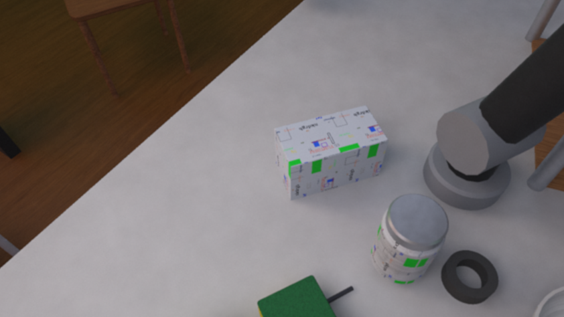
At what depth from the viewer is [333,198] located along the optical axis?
50.6 cm

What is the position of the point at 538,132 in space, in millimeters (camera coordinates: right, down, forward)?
(267, -27, 422)

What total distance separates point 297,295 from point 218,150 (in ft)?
0.789

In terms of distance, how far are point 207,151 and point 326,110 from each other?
185mm

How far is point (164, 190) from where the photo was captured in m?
0.519

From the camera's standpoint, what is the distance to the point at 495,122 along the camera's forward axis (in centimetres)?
39.6

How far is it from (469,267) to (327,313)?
0.579 ft

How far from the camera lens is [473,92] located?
617 mm

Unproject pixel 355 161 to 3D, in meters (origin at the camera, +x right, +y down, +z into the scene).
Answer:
(0.087, 0.004, 0.482)

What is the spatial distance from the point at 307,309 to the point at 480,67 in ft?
1.609

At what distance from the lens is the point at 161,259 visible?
461mm

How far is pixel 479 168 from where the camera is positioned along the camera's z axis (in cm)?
42.3

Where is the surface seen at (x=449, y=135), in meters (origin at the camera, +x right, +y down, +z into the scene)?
(0.185, -0.025, 0.446)

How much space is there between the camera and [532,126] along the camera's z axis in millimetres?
376

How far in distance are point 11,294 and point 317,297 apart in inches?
13.08

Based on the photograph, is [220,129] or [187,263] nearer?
[187,263]

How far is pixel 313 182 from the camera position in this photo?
48.8 centimetres

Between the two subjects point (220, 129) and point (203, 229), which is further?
point (220, 129)

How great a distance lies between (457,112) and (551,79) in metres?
0.103

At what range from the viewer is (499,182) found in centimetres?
47.4
